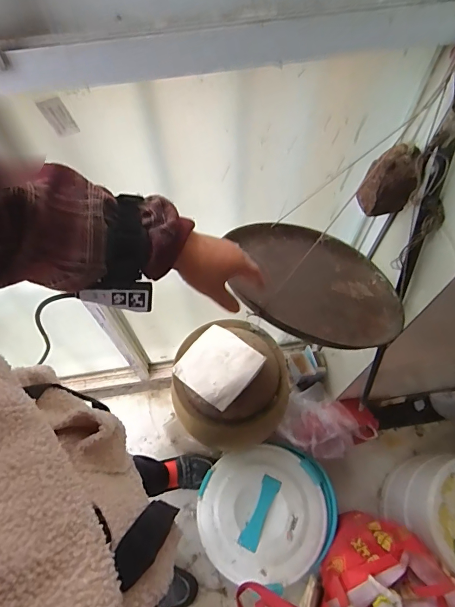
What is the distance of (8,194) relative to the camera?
0.287 meters

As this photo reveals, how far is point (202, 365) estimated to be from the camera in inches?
33.35

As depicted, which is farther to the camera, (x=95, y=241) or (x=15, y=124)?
(x=15, y=124)

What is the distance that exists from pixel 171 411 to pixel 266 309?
0.835 meters

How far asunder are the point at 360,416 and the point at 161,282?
25.75 inches

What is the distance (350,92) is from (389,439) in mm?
1029

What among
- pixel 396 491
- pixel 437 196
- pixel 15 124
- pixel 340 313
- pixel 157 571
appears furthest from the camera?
pixel 396 491

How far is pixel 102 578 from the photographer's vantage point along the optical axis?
8.82 inches

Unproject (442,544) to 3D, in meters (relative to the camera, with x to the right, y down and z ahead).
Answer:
(0.461, 0.515, 0.870)

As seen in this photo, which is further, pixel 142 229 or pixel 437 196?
pixel 437 196

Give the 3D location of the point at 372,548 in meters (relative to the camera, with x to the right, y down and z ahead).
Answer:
(0.309, 0.523, 0.867)

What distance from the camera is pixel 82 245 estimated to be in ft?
1.062

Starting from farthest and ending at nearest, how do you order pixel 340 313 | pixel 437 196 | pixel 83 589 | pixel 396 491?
pixel 396 491
pixel 340 313
pixel 437 196
pixel 83 589

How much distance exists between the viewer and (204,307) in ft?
3.641

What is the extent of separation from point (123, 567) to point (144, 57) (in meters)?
0.421

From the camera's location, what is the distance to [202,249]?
40.1cm

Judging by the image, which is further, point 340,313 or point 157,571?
point 340,313

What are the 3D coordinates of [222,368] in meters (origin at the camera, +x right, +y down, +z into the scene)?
(-0.011, 0.134, 0.841)

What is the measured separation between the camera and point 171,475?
44.47 inches

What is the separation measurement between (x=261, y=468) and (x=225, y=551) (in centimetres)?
21.3

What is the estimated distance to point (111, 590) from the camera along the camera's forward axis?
225mm

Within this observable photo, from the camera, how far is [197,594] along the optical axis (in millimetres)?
1062

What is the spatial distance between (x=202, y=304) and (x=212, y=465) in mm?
448
